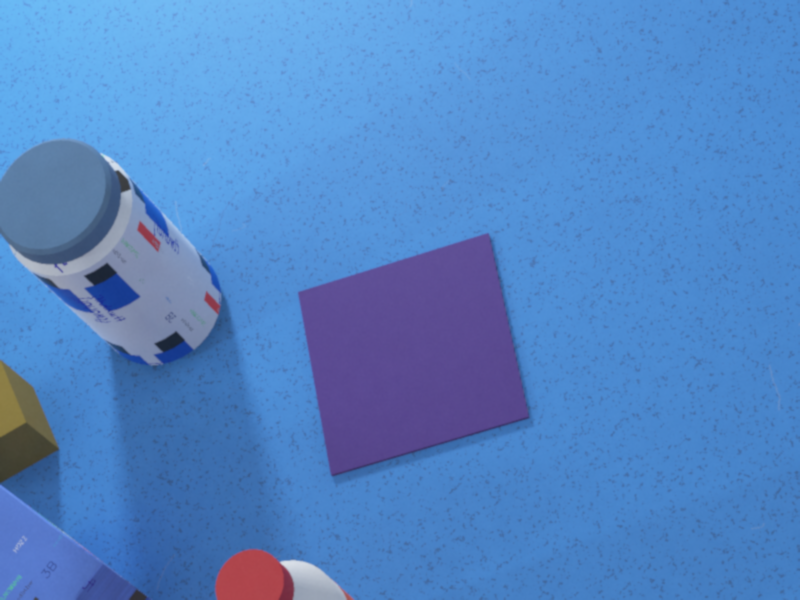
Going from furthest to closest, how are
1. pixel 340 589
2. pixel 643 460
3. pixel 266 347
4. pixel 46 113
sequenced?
pixel 46 113, pixel 266 347, pixel 643 460, pixel 340 589

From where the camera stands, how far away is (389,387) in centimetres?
127.1

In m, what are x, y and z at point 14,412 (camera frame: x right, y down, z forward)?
(-0.187, 0.054, 1.286)

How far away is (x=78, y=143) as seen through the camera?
1214mm

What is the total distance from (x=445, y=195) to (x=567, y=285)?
83 mm

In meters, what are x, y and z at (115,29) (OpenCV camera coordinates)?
(-0.150, -0.143, 1.405)

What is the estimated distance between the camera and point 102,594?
121.0cm

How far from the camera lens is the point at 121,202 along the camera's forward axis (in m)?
1.214

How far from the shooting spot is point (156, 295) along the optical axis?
4.122 ft

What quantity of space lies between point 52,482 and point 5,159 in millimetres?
188

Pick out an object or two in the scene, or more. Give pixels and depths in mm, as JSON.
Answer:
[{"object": "tile", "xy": [412, 355], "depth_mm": 1274}]

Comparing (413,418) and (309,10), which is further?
(309,10)

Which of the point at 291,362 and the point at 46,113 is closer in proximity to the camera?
the point at 291,362

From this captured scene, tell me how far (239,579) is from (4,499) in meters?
0.175

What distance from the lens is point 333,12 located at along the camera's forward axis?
4.485ft

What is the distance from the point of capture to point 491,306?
127.1 centimetres

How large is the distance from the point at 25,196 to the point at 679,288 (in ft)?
1.007

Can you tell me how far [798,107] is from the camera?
1.265 meters
